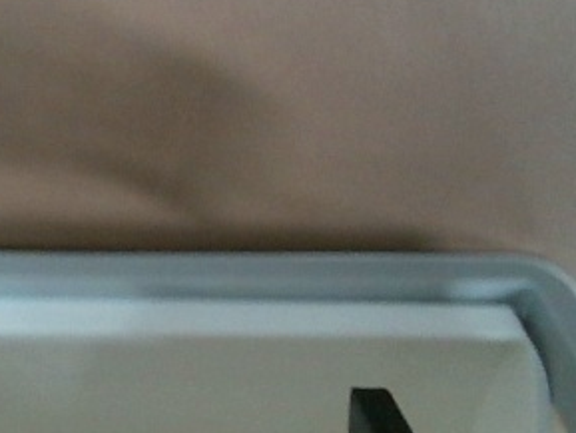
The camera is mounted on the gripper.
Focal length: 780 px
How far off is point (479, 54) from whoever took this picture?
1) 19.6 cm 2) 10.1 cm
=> 1)
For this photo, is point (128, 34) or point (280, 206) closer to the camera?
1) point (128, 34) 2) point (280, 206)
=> 1)
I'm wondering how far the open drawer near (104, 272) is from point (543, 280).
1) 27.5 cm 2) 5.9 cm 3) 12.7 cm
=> 3)
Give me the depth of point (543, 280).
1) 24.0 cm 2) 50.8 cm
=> 1)
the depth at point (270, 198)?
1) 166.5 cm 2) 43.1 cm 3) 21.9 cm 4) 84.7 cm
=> 3)
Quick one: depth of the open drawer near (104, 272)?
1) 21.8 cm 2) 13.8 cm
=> 1)
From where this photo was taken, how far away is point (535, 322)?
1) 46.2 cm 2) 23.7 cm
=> 2)
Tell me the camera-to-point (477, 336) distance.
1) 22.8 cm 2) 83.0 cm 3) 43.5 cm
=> 1)
